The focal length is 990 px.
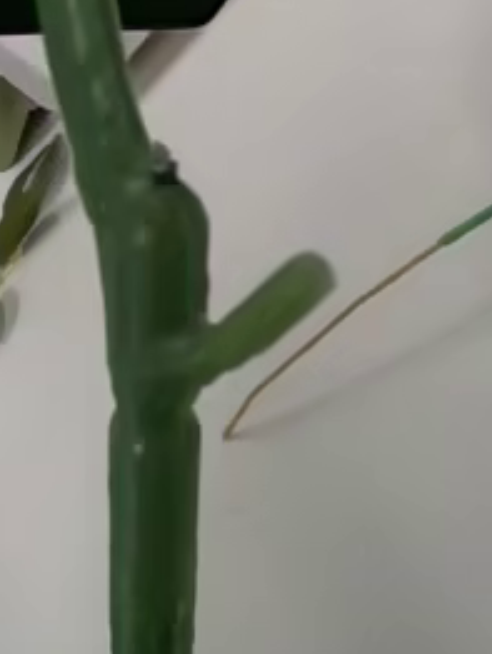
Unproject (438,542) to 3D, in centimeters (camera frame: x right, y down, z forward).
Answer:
(6.5, 7.4, 35.8)

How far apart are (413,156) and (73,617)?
264 mm

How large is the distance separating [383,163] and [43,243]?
26.8 cm

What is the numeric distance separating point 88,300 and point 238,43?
0.177 metres

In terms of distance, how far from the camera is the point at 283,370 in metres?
0.440

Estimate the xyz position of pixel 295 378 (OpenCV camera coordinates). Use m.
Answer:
(0.021, 0.021, 0.434)

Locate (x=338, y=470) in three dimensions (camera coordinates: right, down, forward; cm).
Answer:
(3.5, 5.5, 39.9)

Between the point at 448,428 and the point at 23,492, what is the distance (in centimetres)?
25.8

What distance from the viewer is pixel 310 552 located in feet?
1.286

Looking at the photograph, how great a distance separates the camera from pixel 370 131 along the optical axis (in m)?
0.465

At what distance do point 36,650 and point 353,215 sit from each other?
0.254 meters

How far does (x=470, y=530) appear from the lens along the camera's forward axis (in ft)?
1.152

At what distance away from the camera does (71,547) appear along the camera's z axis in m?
0.489

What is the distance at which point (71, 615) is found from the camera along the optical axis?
1.538 ft

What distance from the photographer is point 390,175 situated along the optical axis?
17.48 inches

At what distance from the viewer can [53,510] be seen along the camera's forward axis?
0.511m

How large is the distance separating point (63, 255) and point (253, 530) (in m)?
0.260

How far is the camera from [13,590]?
1.655 feet
